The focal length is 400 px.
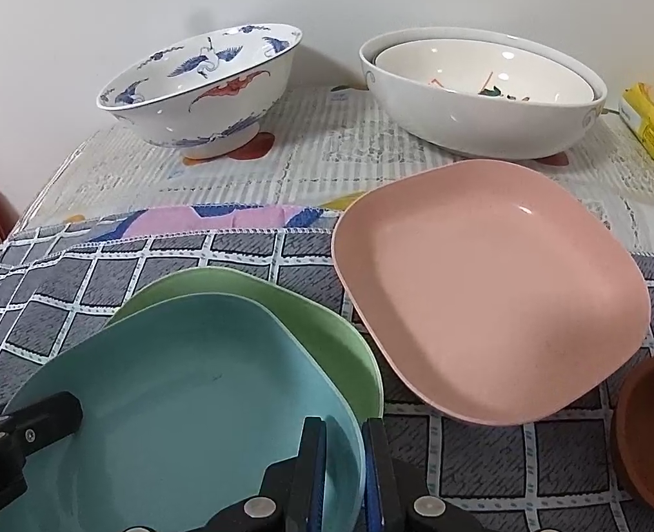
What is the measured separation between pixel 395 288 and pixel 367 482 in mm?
113

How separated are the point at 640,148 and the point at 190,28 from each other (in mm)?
478

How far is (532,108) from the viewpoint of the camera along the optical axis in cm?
20.2

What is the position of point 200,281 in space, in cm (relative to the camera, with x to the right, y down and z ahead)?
(-6.2, 0.7, 18.9)

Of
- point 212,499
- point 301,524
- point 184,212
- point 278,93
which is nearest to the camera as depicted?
point 301,524

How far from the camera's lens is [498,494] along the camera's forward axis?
126 mm

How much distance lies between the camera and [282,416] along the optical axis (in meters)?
0.134

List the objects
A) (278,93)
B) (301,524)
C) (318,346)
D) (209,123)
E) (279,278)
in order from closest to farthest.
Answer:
1. (301,524)
2. (318,346)
3. (279,278)
4. (209,123)
5. (278,93)

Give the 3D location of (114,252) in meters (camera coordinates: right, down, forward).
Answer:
(-0.139, -0.013, 0.235)

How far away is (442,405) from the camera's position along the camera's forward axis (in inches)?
5.10

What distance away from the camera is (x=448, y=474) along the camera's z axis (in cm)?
13.5

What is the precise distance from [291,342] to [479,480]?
92 millimetres

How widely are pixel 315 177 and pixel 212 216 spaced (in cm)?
7.8

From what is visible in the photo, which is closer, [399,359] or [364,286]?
[399,359]

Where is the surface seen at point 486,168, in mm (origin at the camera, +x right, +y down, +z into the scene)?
(92, -60, 216)

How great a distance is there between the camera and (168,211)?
0.257 m

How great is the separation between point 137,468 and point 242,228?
0.143m

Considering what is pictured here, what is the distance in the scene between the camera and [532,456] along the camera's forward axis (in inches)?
5.28

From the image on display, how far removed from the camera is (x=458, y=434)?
0.145 m

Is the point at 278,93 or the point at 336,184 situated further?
the point at 278,93

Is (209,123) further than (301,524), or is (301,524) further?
(209,123)

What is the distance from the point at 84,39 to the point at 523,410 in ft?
1.810

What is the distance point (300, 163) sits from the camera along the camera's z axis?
0.294m
